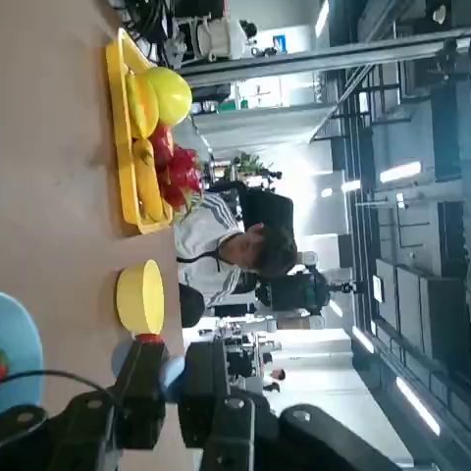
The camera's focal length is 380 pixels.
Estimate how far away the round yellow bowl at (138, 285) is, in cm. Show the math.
Physical size: about 10.2 cm
Edges: (139, 264), (139, 333)
Size in the image = 333 - 264 = 69 px
Depth = focal length * physical size / size in the image = 380 * 10.2 / 69 = 56.2 cm
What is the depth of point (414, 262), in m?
6.20
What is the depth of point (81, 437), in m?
0.09
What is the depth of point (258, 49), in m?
6.03
